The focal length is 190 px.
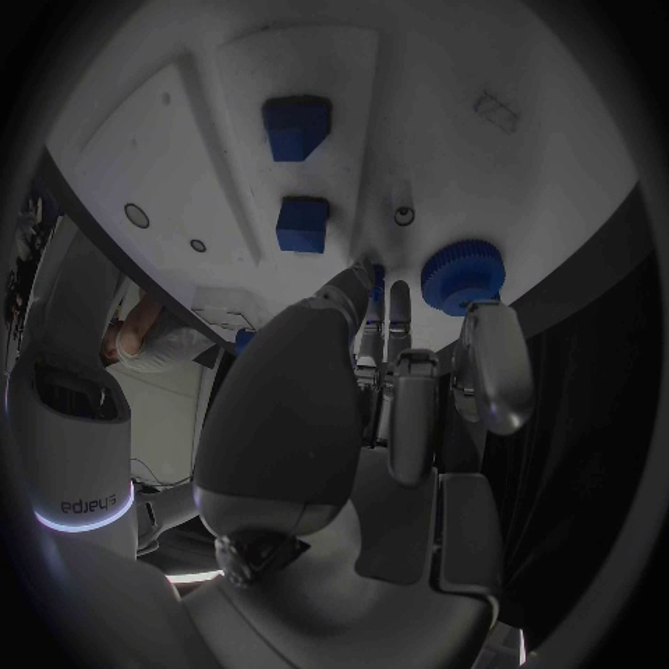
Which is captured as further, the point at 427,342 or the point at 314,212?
the point at 427,342

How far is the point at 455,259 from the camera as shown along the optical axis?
99 millimetres

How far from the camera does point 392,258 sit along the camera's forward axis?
0.123 m

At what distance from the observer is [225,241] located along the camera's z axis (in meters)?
0.105

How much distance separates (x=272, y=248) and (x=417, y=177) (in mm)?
89

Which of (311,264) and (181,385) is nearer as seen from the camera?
(311,264)

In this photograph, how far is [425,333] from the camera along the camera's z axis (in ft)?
0.745

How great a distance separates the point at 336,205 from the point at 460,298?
0.316 feet

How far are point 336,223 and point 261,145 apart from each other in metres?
0.048

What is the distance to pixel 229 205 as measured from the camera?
0.082m

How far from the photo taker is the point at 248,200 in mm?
89

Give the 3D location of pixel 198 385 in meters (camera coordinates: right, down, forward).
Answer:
(-1.087, 0.313, 1.225)

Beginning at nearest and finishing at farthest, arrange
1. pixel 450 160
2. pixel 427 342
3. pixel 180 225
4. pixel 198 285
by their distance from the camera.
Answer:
1. pixel 450 160
2. pixel 180 225
3. pixel 198 285
4. pixel 427 342

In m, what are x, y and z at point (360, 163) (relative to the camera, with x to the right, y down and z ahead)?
(0.009, -0.056, 0.065)

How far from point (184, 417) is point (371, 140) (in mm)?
1681

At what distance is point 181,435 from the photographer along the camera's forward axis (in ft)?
3.526

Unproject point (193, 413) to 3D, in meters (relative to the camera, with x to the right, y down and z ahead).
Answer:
(-1.119, 0.483, 1.165)

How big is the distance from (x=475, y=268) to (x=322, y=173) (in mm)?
100

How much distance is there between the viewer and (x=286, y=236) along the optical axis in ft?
0.259

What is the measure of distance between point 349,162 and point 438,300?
0.344 ft

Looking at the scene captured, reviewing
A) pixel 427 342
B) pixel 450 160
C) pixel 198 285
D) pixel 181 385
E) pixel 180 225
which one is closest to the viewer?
pixel 450 160

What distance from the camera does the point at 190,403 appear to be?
3.807 feet

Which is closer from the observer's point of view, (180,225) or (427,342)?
(180,225)
